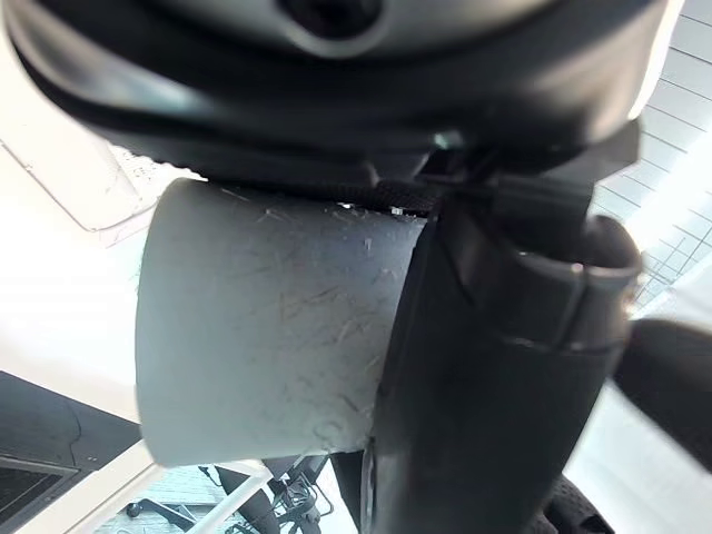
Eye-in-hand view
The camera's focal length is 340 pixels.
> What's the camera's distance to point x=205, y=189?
7.5 centimetres
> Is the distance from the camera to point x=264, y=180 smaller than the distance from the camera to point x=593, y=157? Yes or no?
no
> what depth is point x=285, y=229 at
7.6 centimetres
